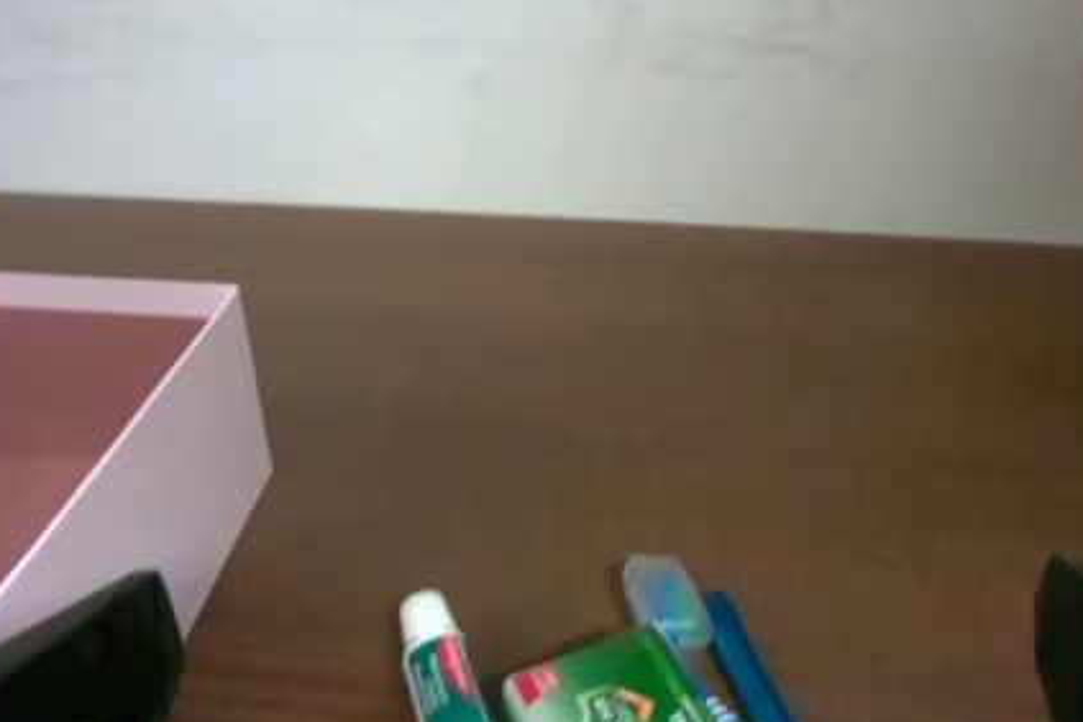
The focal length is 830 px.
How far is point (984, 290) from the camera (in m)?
0.562
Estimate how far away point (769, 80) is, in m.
0.577
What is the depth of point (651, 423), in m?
0.414
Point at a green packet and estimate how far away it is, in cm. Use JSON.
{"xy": [602, 707], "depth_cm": 24.1}
